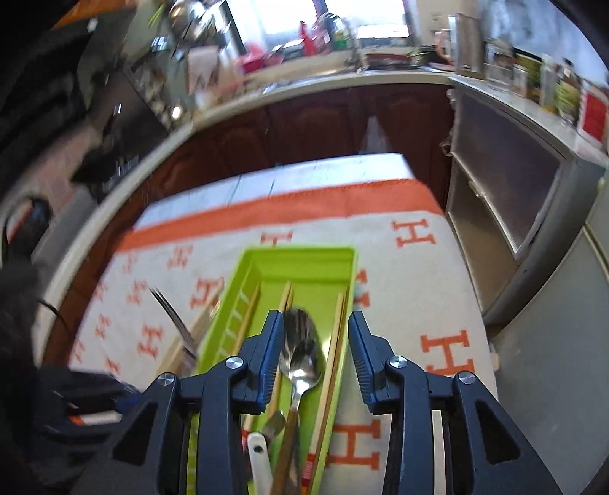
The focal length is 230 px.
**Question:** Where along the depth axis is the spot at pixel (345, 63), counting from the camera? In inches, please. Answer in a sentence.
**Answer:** The spot at pixel (345, 63) is at a depth of 34.6 in.

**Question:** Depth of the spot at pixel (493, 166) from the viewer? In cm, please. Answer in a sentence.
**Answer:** The distance between the lens and the spot at pixel (493, 166) is 48.2 cm.

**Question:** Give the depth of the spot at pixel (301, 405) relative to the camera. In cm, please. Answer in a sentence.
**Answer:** The camera is separated from the spot at pixel (301, 405) by 17.0 cm.

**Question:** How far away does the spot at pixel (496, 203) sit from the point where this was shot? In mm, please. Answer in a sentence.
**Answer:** The camera is separated from the spot at pixel (496, 203) by 501 mm.

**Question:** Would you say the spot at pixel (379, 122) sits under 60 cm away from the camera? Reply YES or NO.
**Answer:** NO

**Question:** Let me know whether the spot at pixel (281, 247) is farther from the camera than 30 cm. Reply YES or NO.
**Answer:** NO

